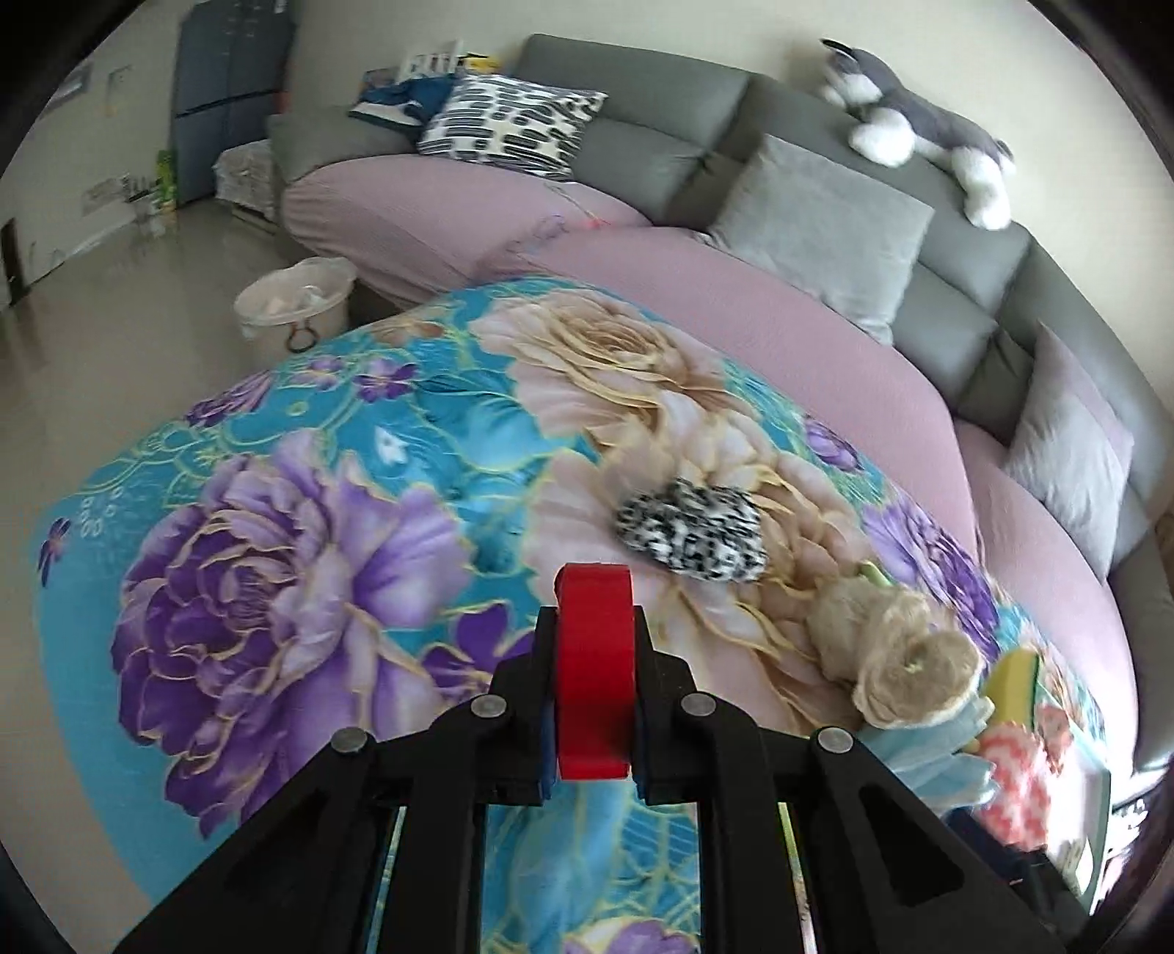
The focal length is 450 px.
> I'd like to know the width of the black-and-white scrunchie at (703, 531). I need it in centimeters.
About 4.7 cm
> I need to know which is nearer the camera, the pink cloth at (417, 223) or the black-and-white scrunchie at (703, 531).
The black-and-white scrunchie
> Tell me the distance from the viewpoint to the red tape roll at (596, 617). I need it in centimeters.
About 8.6 cm
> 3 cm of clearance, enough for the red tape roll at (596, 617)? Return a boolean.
True
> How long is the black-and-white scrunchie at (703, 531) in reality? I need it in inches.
About 3.2 in
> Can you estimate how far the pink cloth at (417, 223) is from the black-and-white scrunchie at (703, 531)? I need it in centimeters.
About 70.0 cm
